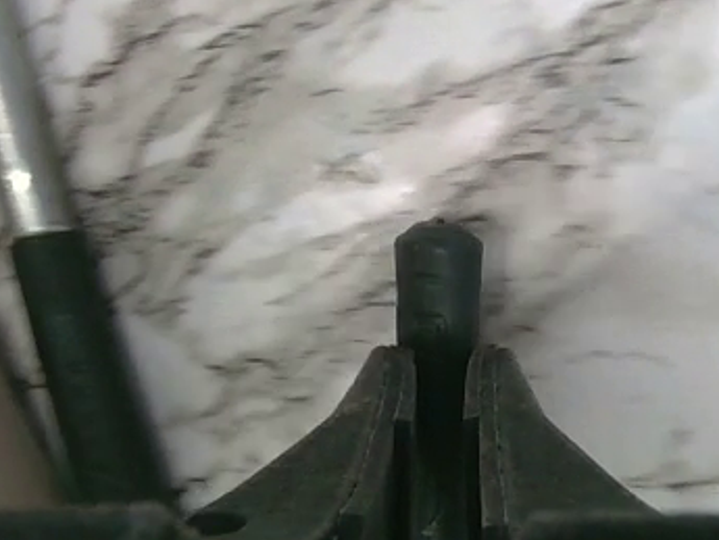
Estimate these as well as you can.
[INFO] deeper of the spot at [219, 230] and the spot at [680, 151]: The spot at [219, 230].
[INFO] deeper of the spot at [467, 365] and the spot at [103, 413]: The spot at [103, 413].
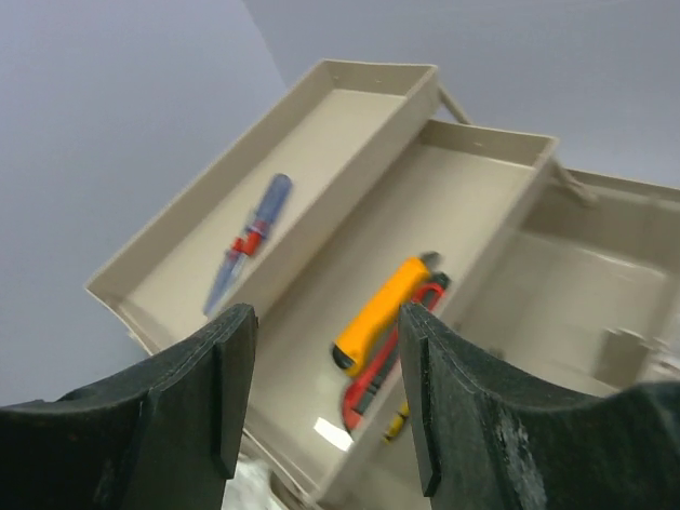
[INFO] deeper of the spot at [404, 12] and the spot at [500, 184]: The spot at [404, 12].
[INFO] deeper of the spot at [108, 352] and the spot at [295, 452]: The spot at [108, 352].
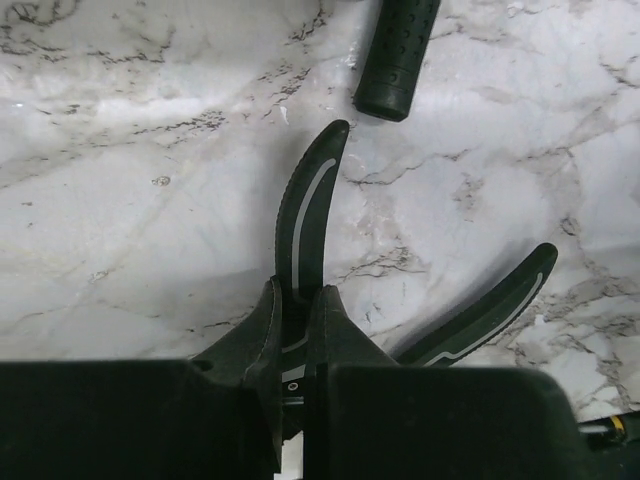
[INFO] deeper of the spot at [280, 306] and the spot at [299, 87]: The spot at [299, 87].
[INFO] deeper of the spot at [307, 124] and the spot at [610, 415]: The spot at [610, 415].
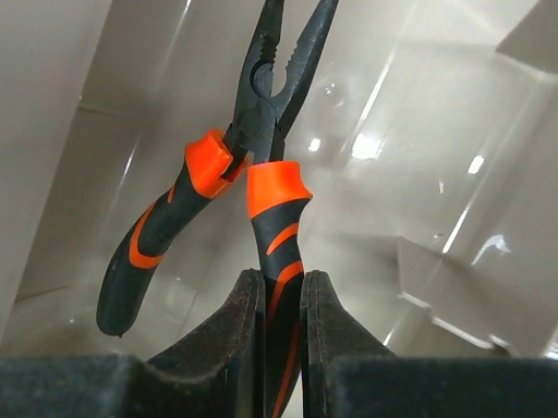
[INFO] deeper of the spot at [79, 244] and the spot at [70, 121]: The spot at [79, 244].
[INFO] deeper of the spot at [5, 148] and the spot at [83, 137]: The spot at [83, 137].
